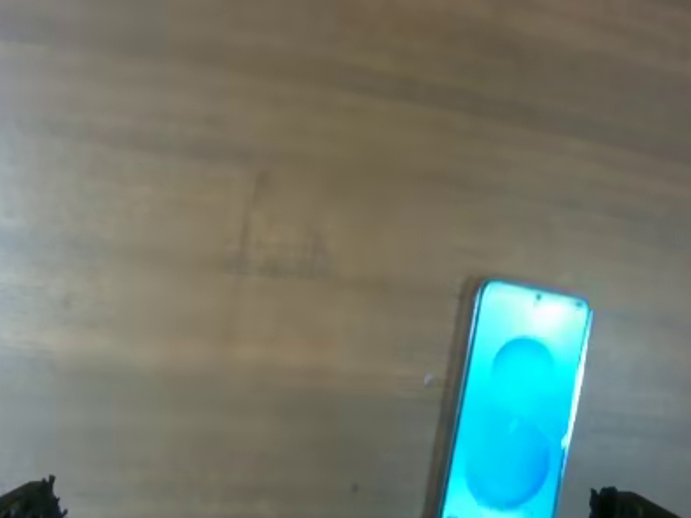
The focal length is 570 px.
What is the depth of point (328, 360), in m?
0.290
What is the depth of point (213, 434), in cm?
27.6
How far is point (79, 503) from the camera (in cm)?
26.2
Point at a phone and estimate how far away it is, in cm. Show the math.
Position in the image: (514, 387)
Opposite edges: (445, 409), (571, 433)
Size in the image = sqrt((571 - 445)**2 + (433 - 409)**2) = 128 px
Physical size ~ 7.4 cm
Depth = focal length * physical size / size in the image = 570 * 7.4 / 128 = 33.0 cm
